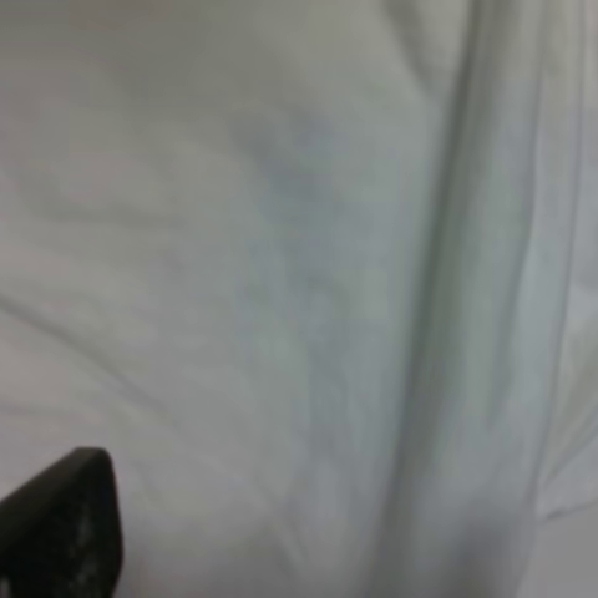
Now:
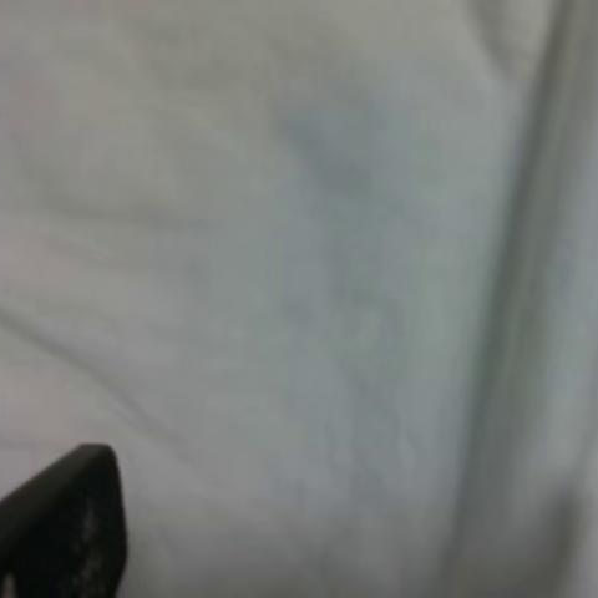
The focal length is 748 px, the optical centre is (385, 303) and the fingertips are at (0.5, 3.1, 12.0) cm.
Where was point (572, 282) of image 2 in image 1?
[483, 266]
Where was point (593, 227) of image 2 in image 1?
[500, 219]
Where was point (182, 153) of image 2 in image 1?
[162, 165]
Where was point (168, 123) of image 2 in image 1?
[150, 140]
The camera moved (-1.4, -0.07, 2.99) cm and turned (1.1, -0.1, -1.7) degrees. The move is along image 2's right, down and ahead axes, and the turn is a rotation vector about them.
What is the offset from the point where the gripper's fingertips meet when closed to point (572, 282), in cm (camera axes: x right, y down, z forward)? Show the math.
Same point in image 1: (483, 266)
Lens distortion: small
Corrected for the turn = (483, 266) rotated by (-1.1, 0.1, 1.7) degrees = (485, 283)
Shift in x = 485 - 572 = -87 px
Pixels from centre = 485 - 385 = 100 px
Depth = (focal length * move right - pixels from centre * move ahead) / shift = (748 * (-1.4) - 100 * 2.99) / (-87) = (-1047.2 - 299) / (-87) = -1346.2 / (-87) = 15.5 cm
Right of the camera = (x - centre x) * depth / focal length = (572 - 385) * 15.5 / 748 = 3.9 cm
Down from the camera = (y - centre y) * depth / focal length = (282 - 303) * 15.5 / 748 = -0.4 cm
Offset = (right, down, depth) - fingertips = (3.9, -0.4, 15.5) - (0.5, 3.1, 12.0) = (3.4, -3.5, 3.5) cm
Between the fingers? no
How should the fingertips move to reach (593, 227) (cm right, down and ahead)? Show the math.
Same point in image 1: (500, 219)
Lens distortion: small
Corrected for the turn = (500, 219) rotated by (-1.1, 0.1, 1.7) degrees = (503, 237)
Shift in x = 503 - 593 = -90 px
Pixels from centre = 503 - 385 = 118 px
Depth = (focal length * move right - pixels from centre * move ahead) / shift = (748 * (-1.4) - 118 * 2.99) / (-90) = (-1047.2 - 352.82) / (-90) = -1400.02 / (-90) = 15.6 cm
Right of the camera = (x - centre x) * depth / focal length = (593 - 385) * 15.6 / 748 = 4.3 cm
Down from the camera = (y - centre y) * depth / focal length = (227 - 303) * 15.6 / 748 = -1.6 cm
Offset = (right, down, depth) - fingertips = (4.3, -1.6, 15.6) - (0.5, 3.1, 12.0) = (3.8, -4.7, 3.6) cm
Between the fingers? no
